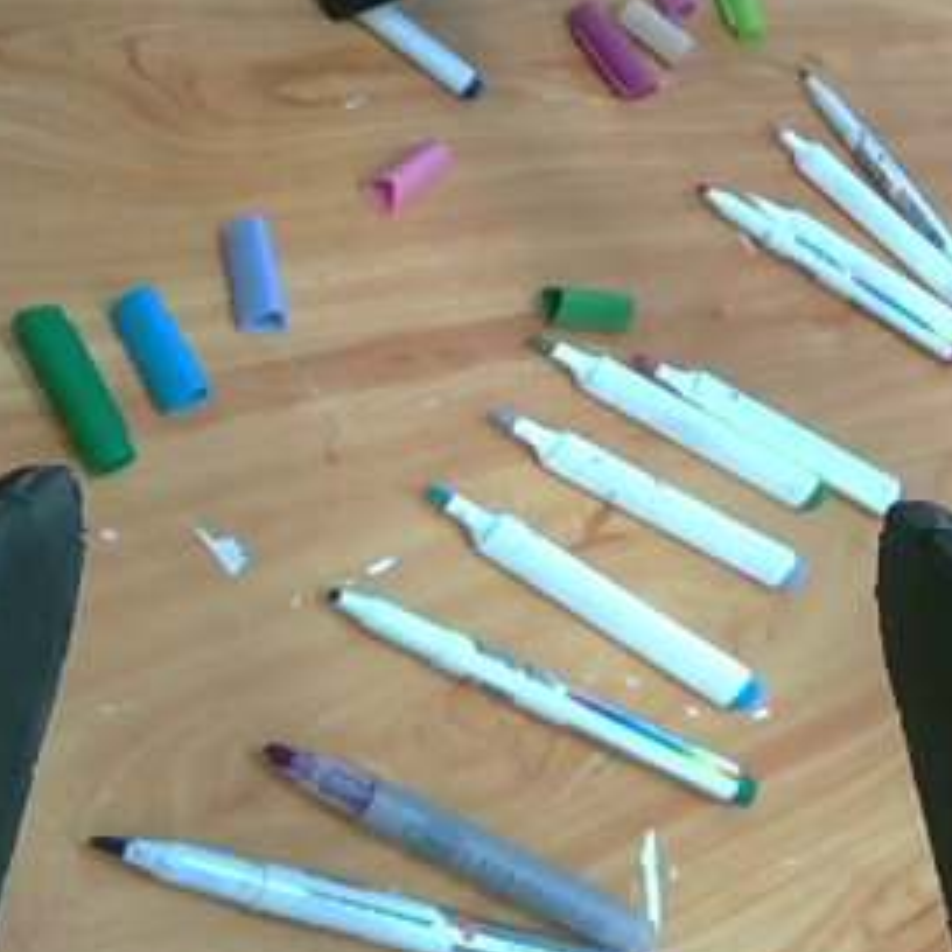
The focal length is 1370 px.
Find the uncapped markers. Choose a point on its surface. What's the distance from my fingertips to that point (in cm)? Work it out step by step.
Where the fingertips would meet: at (473, 515), depth: about 14.9 cm
Uncapped markers: at (600, 596), depth: about 36.7 cm
Forward = object depth - fingertip depth = 36.7 - 14.9 = 21.8 cm
Right of the fingertips: about 3.3 cm
Down from the fingertips: about 4.9 cm
Total distance = sqrt(forward^2 + right^2 + down^2) = sqrt(21.8^2 + 3.3^2 + 4.9^2) = 22.6 cm
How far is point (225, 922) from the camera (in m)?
0.28
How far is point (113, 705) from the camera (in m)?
0.29
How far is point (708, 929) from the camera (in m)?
0.35
